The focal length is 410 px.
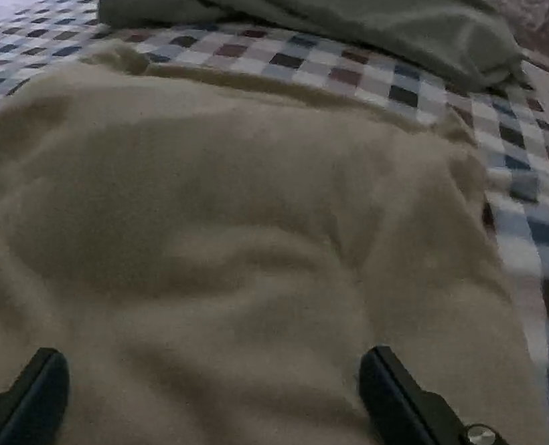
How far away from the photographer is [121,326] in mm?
114

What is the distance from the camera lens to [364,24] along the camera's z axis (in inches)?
14.09

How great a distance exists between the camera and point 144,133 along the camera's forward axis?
0.154 m

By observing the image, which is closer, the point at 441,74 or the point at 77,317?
the point at 77,317

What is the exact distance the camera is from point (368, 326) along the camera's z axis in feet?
0.404

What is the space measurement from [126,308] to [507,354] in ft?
0.409

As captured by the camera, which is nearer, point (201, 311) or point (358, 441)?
point (358, 441)

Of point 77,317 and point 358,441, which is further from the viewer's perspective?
point 77,317

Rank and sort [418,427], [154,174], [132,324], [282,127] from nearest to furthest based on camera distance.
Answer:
1. [418,427]
2. [132,324]
3. [154,174]
4. [282,127]

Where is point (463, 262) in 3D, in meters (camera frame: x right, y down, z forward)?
(0.070, 0.014, 0.140)

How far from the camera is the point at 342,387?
10.4cm

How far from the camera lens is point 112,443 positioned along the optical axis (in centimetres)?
8.6

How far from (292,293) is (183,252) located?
3.7 cm

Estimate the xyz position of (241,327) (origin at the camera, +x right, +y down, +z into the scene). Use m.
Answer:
(-0.009, 0.030, 0.113)

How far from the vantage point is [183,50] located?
0.304 m

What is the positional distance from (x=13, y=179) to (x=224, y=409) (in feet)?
0.426

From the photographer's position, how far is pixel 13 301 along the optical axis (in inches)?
4.43

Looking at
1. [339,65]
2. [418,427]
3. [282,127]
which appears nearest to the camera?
[418,427]

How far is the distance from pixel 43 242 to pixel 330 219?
0.101 metres

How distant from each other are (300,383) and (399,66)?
12.20 inches

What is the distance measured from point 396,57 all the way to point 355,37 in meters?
0.044

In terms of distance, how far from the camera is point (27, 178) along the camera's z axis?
147 mm

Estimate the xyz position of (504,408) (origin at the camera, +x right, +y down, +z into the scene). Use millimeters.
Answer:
(72, 55, 103)
